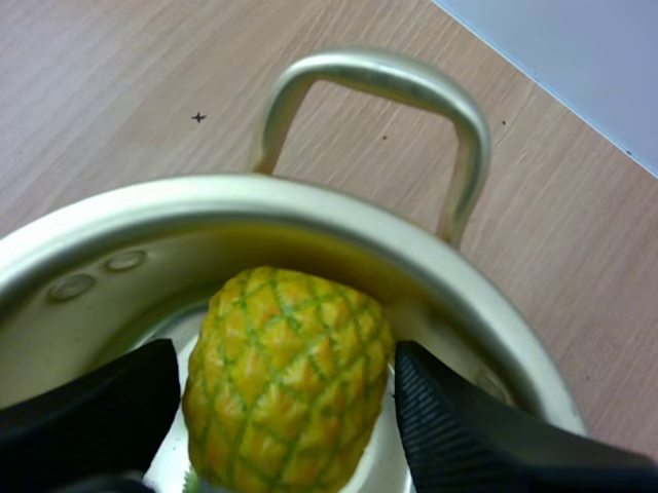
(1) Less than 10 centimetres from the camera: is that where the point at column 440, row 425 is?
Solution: yep
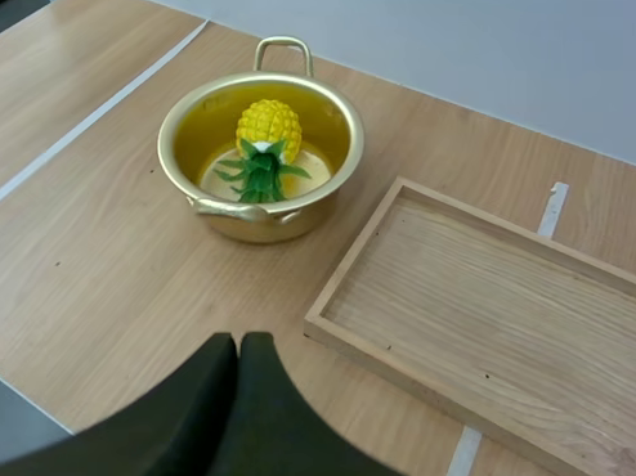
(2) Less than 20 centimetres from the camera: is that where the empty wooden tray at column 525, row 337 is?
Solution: nope
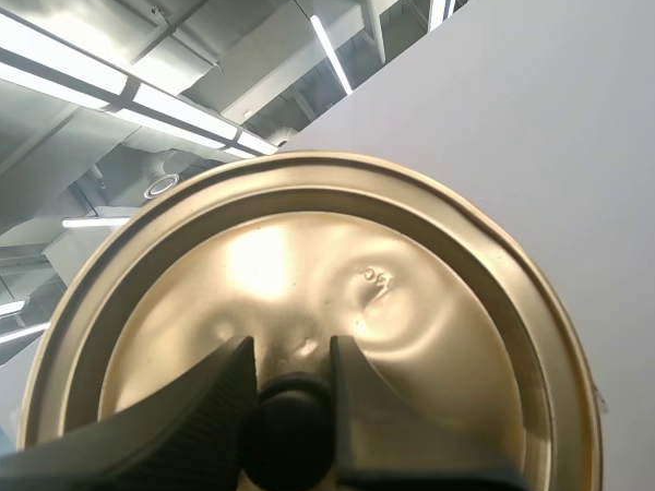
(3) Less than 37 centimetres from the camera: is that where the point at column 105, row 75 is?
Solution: nope
